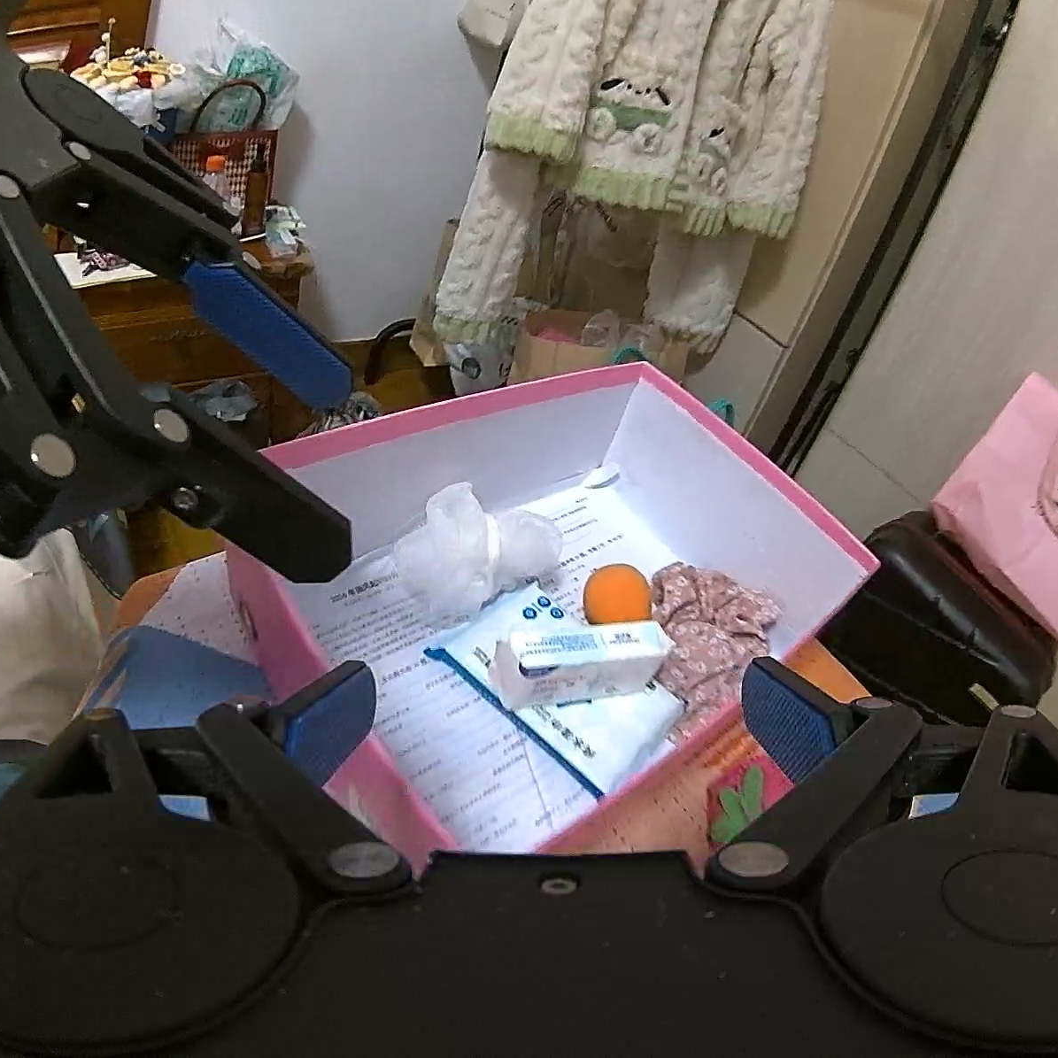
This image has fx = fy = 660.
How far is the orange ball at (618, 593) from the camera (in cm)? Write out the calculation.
Actual size ≈ 4.0 cm
Edge pixels: (584, 597), (651, 591)
Size in the image = √((651 - 584)² + (597 - 591)²) = 67 px
Depth = focal length × actual size / size in the image = 660 × 4.0 / 67 = 39.4 cm
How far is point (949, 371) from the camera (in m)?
0.877
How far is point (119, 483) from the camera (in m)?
0.090
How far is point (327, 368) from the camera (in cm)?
17.9
